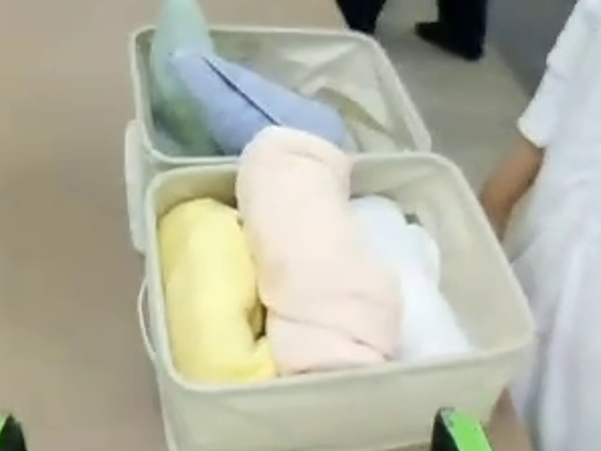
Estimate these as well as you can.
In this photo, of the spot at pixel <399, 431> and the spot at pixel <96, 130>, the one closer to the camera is the spot at pixel <399, 431>.
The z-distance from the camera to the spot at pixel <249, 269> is 60 centimeters.
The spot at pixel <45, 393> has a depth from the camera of 61 centimeters.
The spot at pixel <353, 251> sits 55 centimeters from the camera.
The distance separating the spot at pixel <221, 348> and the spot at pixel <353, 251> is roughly 12 centimeters.
